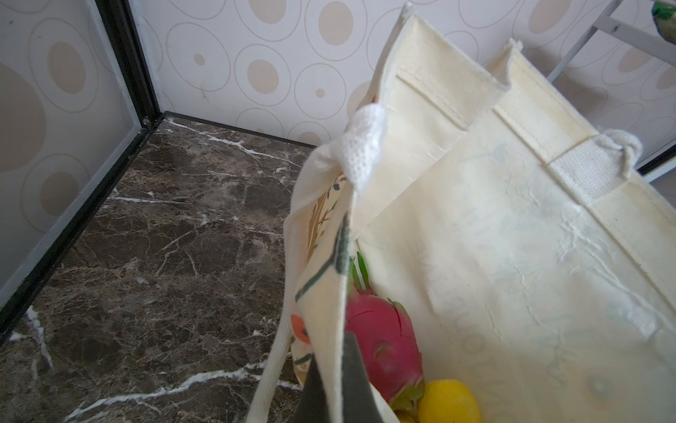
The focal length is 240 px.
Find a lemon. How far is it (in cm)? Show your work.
Position in the image: (447, 404)
Edges: (418, 401), (475, 401)
Span in pixels = 475 - 418 = 57 px
Actual span ≈ 5.7 cm
Depth = focal length · actual span / span in pixels = 240 · 5.7 / 57 = 24.0 cm
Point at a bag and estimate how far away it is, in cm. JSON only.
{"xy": [505, 222], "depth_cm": 21.3}
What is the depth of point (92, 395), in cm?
22.0
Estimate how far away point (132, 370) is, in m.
0.237
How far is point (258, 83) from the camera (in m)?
0.458
